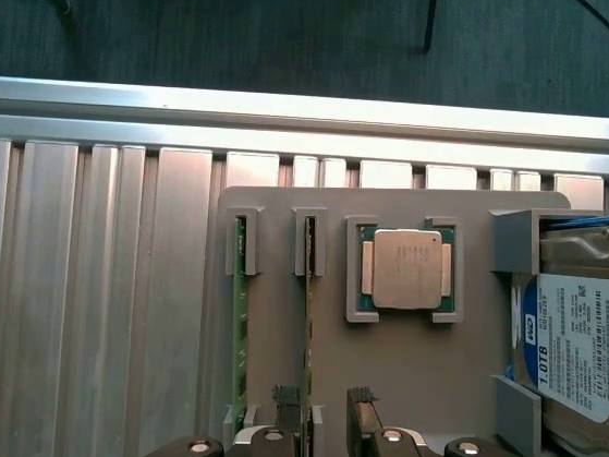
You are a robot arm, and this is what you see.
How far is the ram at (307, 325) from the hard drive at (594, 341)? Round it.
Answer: Around 13cm.
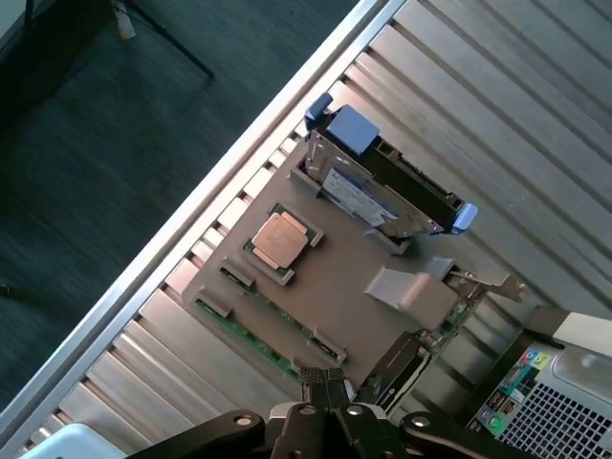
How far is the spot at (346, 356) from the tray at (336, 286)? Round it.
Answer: Around 7cm.
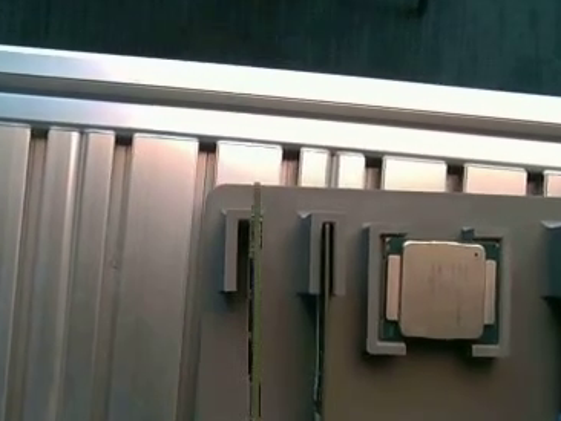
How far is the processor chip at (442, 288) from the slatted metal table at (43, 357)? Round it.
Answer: Around 18cm.
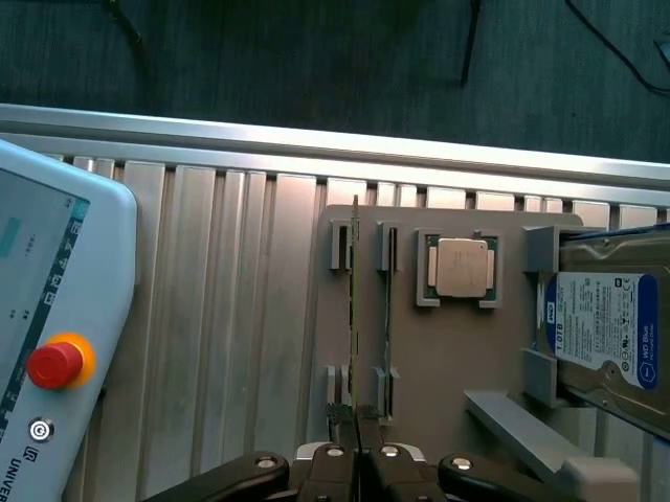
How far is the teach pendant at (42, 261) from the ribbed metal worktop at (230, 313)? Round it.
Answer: Around 13cm.
